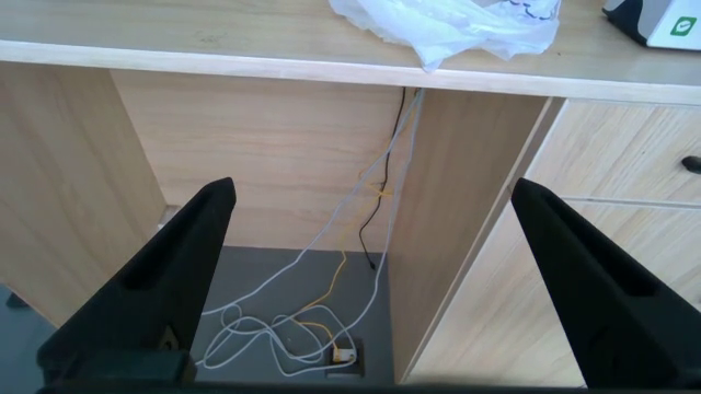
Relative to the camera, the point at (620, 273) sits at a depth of 9cm.
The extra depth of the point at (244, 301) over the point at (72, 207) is 44cm.
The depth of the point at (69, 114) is 76cm.
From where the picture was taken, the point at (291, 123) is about 97cm away.
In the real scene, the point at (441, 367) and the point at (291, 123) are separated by 72cm, point to point.
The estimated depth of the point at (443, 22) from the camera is 31cm.
